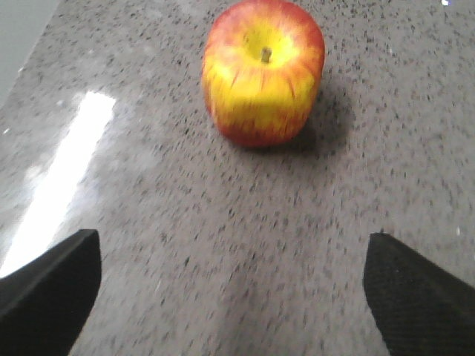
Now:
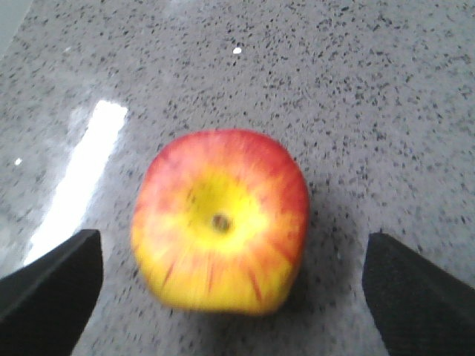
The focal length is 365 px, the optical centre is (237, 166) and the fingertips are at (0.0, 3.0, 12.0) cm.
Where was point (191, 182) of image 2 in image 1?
[246, 28]
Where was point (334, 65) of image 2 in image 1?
out of view
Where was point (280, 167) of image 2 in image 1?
[306, 19]
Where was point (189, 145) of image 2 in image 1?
[243, 6]
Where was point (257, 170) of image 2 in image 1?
[291, 20]
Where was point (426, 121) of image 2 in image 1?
[403, 30]
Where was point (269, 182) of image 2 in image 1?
[299, 28]
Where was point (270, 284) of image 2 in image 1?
[300, 88]
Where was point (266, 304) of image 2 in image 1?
[296, 102]
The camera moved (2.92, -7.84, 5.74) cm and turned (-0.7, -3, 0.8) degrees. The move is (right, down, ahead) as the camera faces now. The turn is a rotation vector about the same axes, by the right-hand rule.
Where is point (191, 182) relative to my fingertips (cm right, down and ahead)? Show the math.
In image 1: (246, 28)
Lens distortion: small
With the camera's turn undone = (246, 28) rotated by (0.7, 3, -0.8) degrees = (263, 22)
Parallax in y = 22 − 182 = -160 px
Pixels from centre = 22 − 166 = -144 px
Depth = (focal length × move down − pixels from centre × move ahead) ÷ parallax = (365 × (-7.84) − (-144) × 5.74) ÷ (-160) = (-2861.6 − (-826.56)) ÷ (-160) = -2035.04 ÷ (-160) = 12.7 cm
Right of the camera = (x − centre x) × depth ÷ focal length = (191 − 237) × 12.7 ÷ 365 = -1.6 cm
Down from the camera = (y − centre y) × depth ÷ focal length = (182 − 166) × 12.7 ÷ 365 = 0.6 cm
From the fingertips = (right, down, depth) − fingertips = (-1.6, 0.6, 12.7) − (0.0, 3.0, 12.0) = (-1.6, -2.4, 0.7) cm
Between the fingers? no
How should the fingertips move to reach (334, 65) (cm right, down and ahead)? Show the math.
In image 1: out of view, so can't triangulate
Estimated depth ≈ 20.9 cm
Right of the camera = (x − centre x) × depth ÷ focal length = (334 − 237) × 20.9 ÷ 365 = 5.6 cm
Down from the camera = (y − centre y) × depth ÷ focal length = (65 − 166) × 20.9 ÷ 365 = -5.8 cm
From the fingertips = (right, down, depth) − fingertips = (5.6, -5.8, 20.9) − (0.0, 3.0, 12.0) = (5.6, -8.8, 8.9) cm
Between the fingers? no
